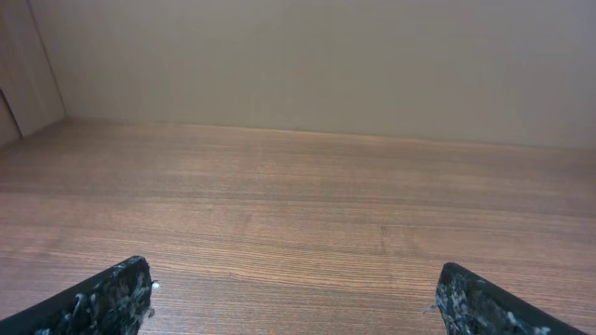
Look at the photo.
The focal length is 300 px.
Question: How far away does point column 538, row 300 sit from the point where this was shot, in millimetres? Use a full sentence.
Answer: Point column 538, row 300 is at a depth of 294 mm.

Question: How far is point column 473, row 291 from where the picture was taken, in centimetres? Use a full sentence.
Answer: Seen from the camera, point column 473, row 291 lies at a depth of 7.8 cm.

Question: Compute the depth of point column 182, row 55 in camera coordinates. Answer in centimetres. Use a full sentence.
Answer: The camera is separated from point column 182, row 55 by 57.8 cm.

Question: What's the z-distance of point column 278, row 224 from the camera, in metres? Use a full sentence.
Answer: The camera is separated from point column 278, row 224 by 0.374 m.

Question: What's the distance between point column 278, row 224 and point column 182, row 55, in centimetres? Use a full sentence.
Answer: A straight line from point column 278, row 224 to point column 182, row 55 would be 40.4 cm long.

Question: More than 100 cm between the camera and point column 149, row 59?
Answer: Nope.

